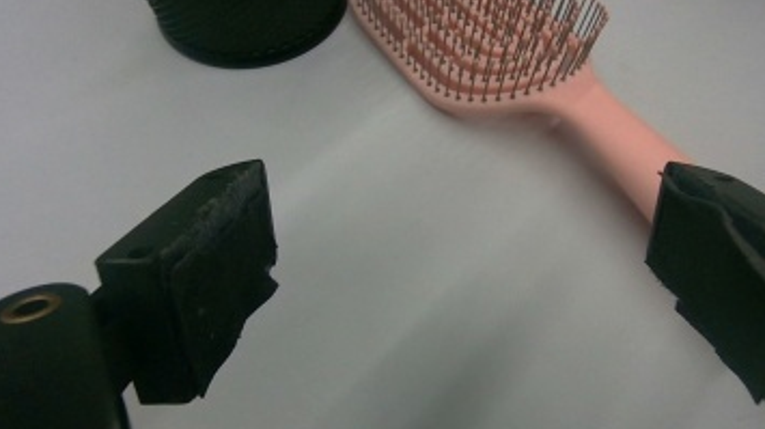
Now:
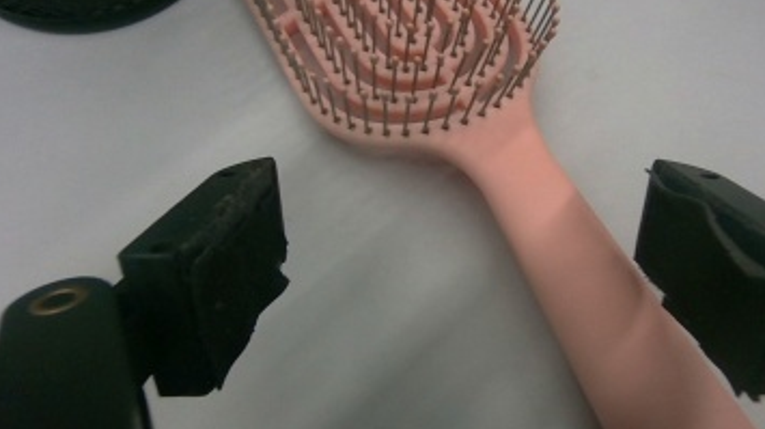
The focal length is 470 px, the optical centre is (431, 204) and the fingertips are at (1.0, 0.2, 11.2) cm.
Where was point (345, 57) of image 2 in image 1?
[453, 62]
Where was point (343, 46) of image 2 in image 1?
[449, 53]
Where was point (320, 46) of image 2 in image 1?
[433, 56]
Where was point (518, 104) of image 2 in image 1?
[585, 72]
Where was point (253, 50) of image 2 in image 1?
[380, 68]
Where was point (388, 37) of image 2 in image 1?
[482, 46]
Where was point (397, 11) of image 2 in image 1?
[485, 31]
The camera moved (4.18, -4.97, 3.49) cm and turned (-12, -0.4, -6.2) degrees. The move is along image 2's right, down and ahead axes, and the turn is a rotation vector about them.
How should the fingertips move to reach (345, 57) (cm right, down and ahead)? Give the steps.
Same point in image 1: (453, 62)
Lens distortion: small
Without the rotation = (453, 62) rotated by (12, 0.4, 6.2) degrees = (481, -51)
Disparity in x = 481 - 345 = 136 px
Pixels from centre = 481 - 431 = 50 px
Depth = (focal length · move right - pixels from centre · move ahead) / disparity = (470 · 4.18 - 50 · 3.49) / 136 = (1964.6 - 174.5) / 136 = 1790.1 / 136 = 13.2 cm
Right of the camera = (x - centre x) · depth / focal length = (345 - 431) · 13.2 / 470 = -2.4 cm
Down from the camera = (y - centre y) · depth / focal length = (57 - 204) · 13.2 / 470 = -4.1 cm
From the fingertips = (right, down, depth) - fingertips = (-2.4, -4.1, 13.2) - (1.0, 0.2, 11.2) = (-3.4, -4.3, 2.0) cm
Between the fingers? no
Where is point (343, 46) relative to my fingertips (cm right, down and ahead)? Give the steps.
Same point in image 1: (449, 53)
Lens distortion: small
Without the rotation = (449, 53) rotated by (12, 0.4, 6.2) degrees = (478, -62)
Disparity in x = 478 - 343 = 135 px
Pixels from centre = 478 - 431 = 47 px
Depth = (focal length · move right - pixels from centre · move ahead) / disparity = (470 · 4.18 - 47 · 3.49) / 135 = (1964.6 - 164.03) / 135 = 1800.57 / 135 = 13.3 cm
Right of the camera = (x - centre x) · depth / focal length = (343 - 431) · 13.3 / 470 = -2.5 cm
Down from the camera = (y - centre y) · depth / focal length = (46 - 204) · 13.3 / 470 = -4.5 cm
From the fingertips = (right, down, depth) - fingertips = (-2.5, -4.5, 13.3) - (1.0, 0.2, 11.2) = (-3.5, -4.7, 2.1) cm
Between the fingers? no
